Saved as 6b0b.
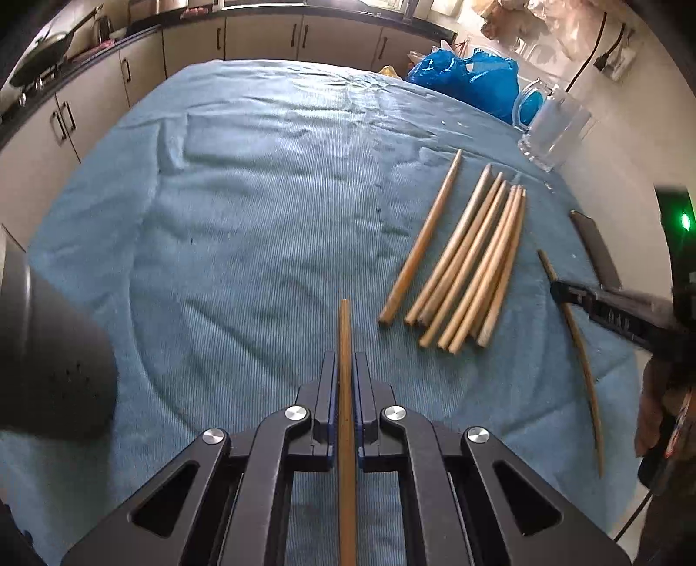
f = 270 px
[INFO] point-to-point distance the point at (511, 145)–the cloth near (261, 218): 42.2 cm
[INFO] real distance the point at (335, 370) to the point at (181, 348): 7.8 cm
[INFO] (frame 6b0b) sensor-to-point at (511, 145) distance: 33.4 cm
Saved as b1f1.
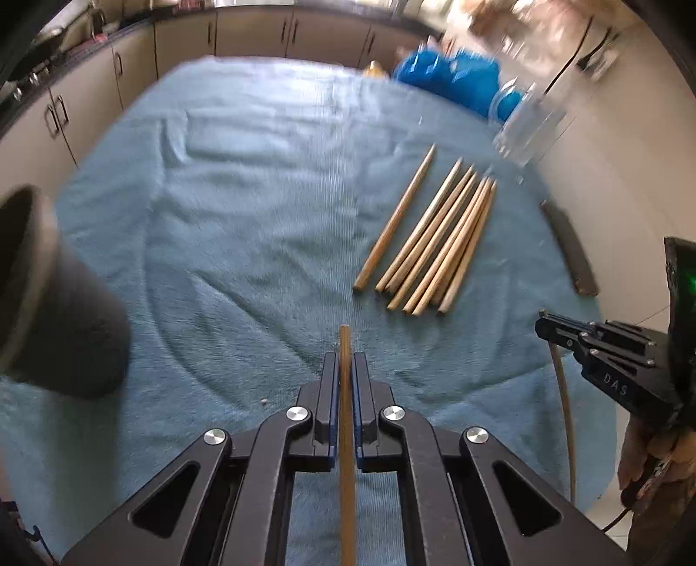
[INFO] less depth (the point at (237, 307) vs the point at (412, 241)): the point at (237, 307)
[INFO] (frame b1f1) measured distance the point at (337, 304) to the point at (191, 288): 9.4 cm
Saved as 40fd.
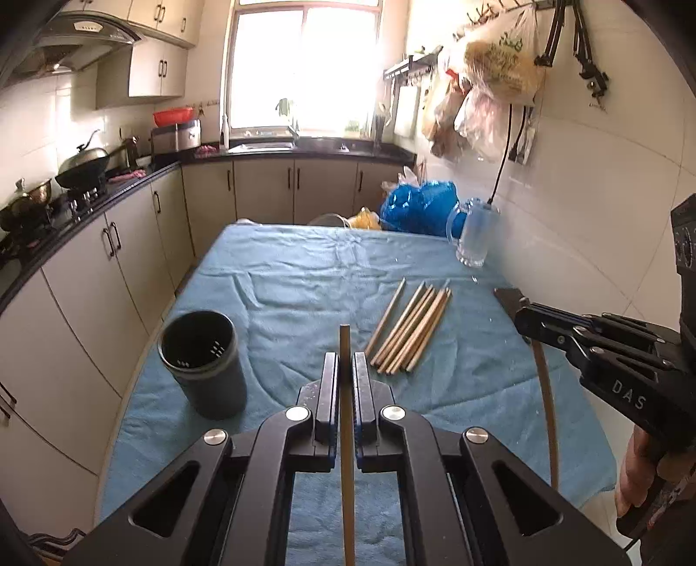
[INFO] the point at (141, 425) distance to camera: 21.6 cm
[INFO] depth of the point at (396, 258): 59.1 cm
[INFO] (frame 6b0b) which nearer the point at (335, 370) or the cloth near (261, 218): the point at (335, 370)
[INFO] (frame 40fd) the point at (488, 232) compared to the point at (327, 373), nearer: the point at (327, 373)
